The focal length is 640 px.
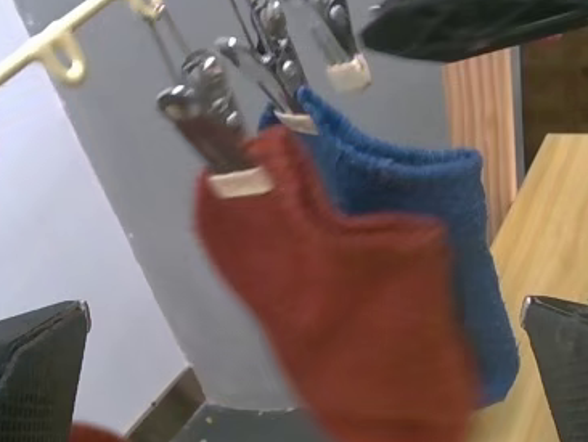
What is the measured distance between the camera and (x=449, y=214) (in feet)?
0.778

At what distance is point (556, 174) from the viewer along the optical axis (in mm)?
530

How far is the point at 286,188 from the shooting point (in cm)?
22.0

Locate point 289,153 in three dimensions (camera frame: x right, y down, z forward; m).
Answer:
(-0.002, -0.022, 0.214)

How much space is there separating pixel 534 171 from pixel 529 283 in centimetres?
14.1

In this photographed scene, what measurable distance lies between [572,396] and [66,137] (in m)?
0.955

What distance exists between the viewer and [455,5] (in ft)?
0.600

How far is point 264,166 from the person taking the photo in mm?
216

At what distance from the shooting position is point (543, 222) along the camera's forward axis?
48.4cm

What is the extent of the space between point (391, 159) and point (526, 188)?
0.338 m

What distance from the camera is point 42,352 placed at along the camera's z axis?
8.0 centimetres

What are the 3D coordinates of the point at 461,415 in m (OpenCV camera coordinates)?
(0.080, 0.093, 0.306)

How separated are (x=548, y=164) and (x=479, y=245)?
0.324 m

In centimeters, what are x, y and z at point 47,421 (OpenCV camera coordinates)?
(-3.2, 2.6, 7.9)

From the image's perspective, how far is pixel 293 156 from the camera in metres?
0.215

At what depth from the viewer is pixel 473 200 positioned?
241mm
